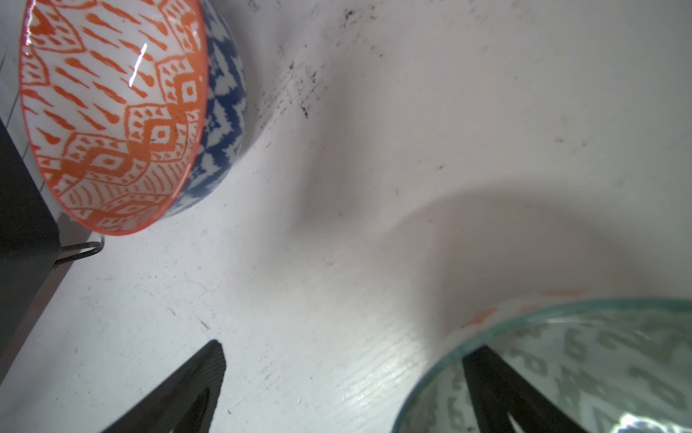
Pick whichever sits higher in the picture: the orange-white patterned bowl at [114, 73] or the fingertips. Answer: In the picture, the orange-white patterned bowl at [114, 73] appears higher than the fingertips.
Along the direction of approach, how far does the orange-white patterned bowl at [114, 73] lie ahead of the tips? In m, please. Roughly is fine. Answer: Along where the gripper points, the separation between its tips and the orange-white patterned bowl at [114, 73] is 0.10 m.
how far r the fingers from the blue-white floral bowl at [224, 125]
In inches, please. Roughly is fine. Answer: The blue-white floral bowl at [224, 125] is located 4 in from the end effector's fingertips.
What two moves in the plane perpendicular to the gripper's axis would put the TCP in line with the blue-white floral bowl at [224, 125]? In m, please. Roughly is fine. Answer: The in-plane displacement from the gripper axis to the blue-white floral bowl at [224, 125] amounts to 0.05 m to the left and 0.07 m up.
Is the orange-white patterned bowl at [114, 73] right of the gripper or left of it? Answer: To grasp the orange-white patterned bowl at [114, 73], the jaws have to slide left.
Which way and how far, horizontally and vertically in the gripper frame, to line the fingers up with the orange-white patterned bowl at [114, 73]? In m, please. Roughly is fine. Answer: To line the gripper up with the orange-white patterned bowl at [114, 73] in its own frame, it should move 0.13 m to the left and 0.09 m up.
